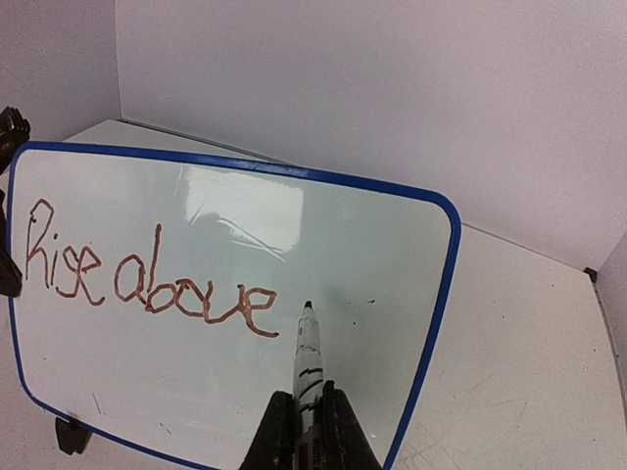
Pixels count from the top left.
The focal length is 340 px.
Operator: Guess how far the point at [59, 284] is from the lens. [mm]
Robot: approximately 184mm
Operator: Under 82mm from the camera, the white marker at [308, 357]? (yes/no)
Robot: no
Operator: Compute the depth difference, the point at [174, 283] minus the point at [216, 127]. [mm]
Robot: approximately -504mm
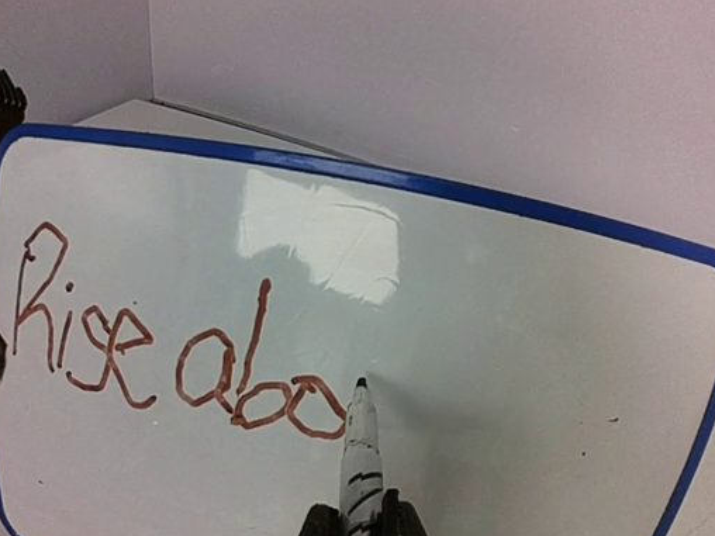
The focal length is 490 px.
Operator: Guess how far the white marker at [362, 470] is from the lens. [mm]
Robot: approximately 101mm
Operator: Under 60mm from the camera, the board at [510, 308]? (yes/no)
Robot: no
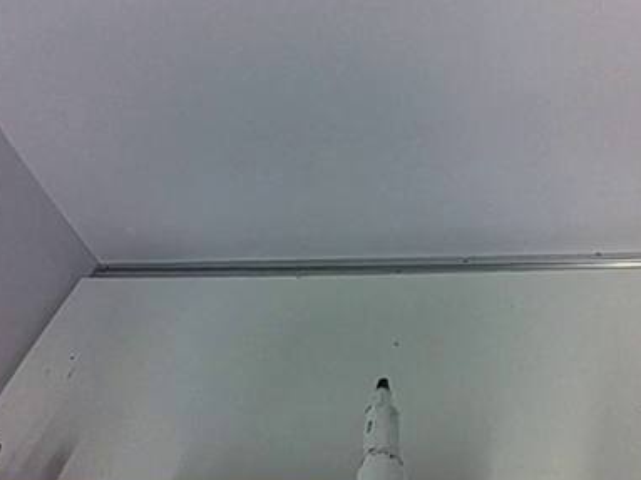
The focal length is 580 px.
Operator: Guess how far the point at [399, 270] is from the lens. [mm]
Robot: approximately 669mm
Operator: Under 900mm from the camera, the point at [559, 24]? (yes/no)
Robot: yes
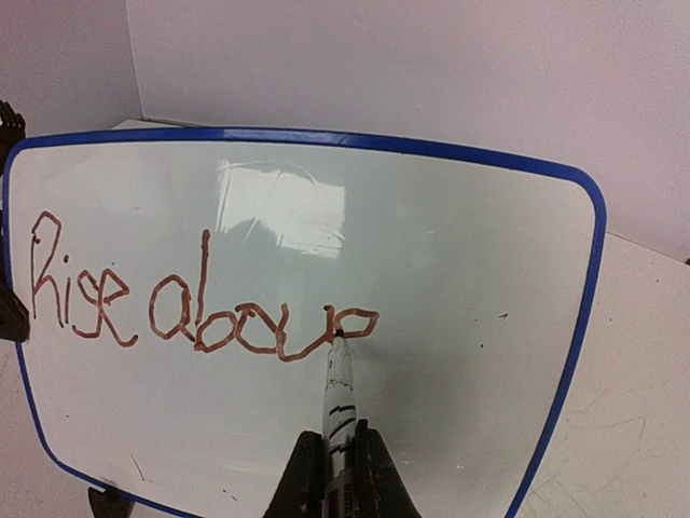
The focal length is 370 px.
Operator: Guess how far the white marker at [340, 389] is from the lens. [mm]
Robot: approximately 110mm
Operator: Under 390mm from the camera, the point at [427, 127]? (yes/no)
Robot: no
